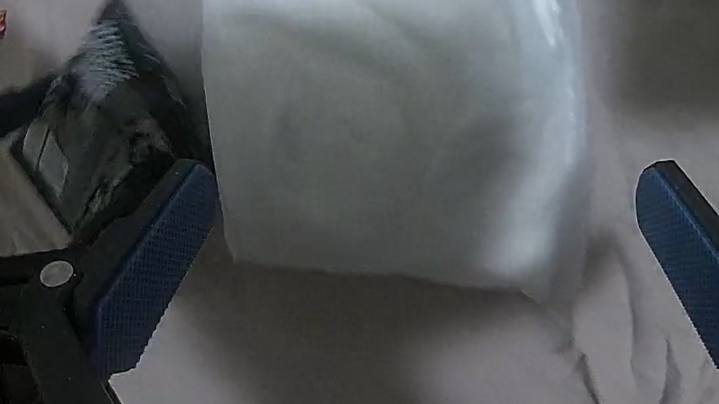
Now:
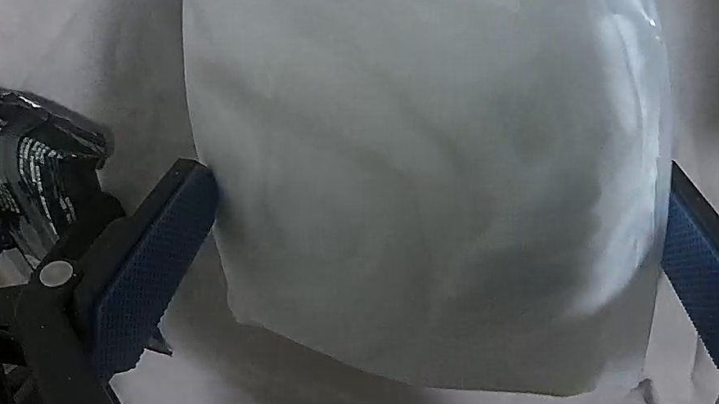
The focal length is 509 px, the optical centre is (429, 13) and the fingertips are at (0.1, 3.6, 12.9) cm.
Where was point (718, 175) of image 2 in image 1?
[633, 148]
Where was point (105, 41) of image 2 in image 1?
[137, 4]
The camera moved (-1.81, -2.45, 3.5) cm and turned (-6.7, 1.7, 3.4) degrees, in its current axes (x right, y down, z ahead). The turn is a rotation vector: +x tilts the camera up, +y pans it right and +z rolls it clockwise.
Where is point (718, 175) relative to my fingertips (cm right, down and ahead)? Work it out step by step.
Same point in image 1: (633, 148)
Lens distortion: too large to triangulate
Depth ≈ 12.8 cm
Right of the camera ≈ 8.6 cm
Down from the camera ≈ 4.8 cm
Offset = (right, down, depth) - fingertips = (8.6, 4.8, 12.8) - (0.1, 3.6, 12.9) = (8.5, 1.2, -0.1) cm
Between the fingers? no
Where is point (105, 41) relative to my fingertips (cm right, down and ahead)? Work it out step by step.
Same point in image 1: (137, 4)
Lens distortion: large, but it has little effect on this depth
Corrected for the turn = (137, 4) rotated by (6.7, -1.7, -3.4) degrees = (113, -38)
Disparity in y = -38 - 41 = -79 px
Pixels from centre = -38 - 13 = -51 px
Depth = (focal length * move down - pixels from centre * move ahead) / disparity = (509 * (-2.45) - (-51) * 3.5) / (-79) = (-1247.05 - (-178.5)) / (-79) = -1068.55 / (-79) = 13.5 cm
Right of the camera ≈ -10.1 cm
Down from the camera ≈ 0.9 cm
Offset = (right, down, depth) - fingertips = (-10.1, 0.9, 13.5) - (0.1, 3.6, 12.9) = (-10.2, -2.7, 0.6) cm
Between the fingers? no
